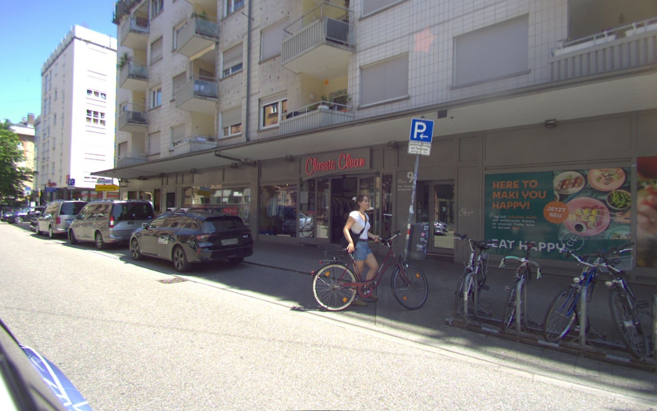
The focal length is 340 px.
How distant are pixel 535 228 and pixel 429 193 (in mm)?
2887

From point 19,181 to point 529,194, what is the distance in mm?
60104

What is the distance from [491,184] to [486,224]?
0.98 m

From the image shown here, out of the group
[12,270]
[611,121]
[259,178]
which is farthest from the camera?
[259,178]

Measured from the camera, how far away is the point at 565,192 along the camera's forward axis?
24.6ft

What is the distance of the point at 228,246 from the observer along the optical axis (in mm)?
8207

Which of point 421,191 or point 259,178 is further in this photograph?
point 259,178

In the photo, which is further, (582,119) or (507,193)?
(507,193)

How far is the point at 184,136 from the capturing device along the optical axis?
18274mm

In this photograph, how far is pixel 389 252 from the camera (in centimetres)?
506

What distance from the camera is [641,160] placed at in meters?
6.72

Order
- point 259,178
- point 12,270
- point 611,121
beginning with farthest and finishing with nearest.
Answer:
point 259,178 > point 12,270 > point 611,121

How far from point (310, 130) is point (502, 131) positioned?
16.2 ft

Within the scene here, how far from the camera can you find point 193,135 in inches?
691

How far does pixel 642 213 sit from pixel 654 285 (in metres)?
1.34

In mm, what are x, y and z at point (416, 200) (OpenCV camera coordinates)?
(2679, -119, 9770)

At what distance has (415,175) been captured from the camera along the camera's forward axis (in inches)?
389

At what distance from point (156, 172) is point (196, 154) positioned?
7.18 m

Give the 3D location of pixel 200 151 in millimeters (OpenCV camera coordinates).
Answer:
(-5609, -2315, 15568)

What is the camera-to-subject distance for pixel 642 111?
6.72 metres

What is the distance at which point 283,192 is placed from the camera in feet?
45.8

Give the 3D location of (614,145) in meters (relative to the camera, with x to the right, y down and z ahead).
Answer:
(5.96, -1.17, 7.01)

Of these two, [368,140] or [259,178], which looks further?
[259,178]
